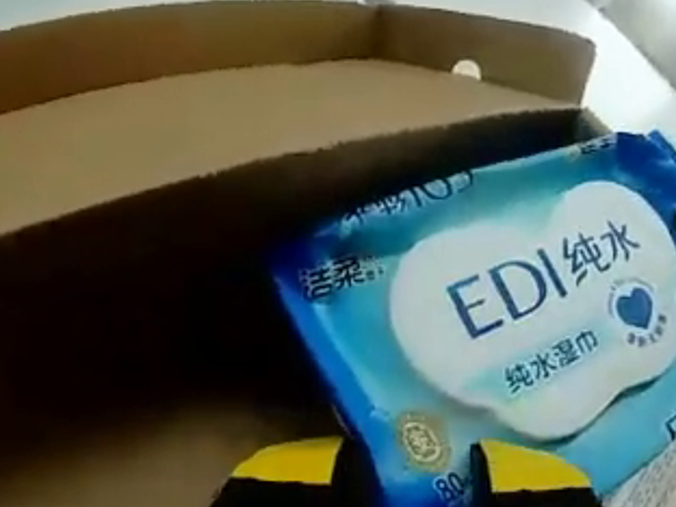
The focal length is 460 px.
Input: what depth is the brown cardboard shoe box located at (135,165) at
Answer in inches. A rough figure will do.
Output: Looks like 4 inches.
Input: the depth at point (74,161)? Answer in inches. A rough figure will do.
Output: 4 inches from the camera.
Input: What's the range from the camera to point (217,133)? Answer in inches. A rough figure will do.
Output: Point (217,133) sits about 5 inches away.
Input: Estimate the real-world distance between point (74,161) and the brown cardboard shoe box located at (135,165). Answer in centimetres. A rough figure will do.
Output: I get 2 centimetres.
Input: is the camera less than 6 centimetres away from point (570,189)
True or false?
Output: false
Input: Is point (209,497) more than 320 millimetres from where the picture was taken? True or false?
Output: false
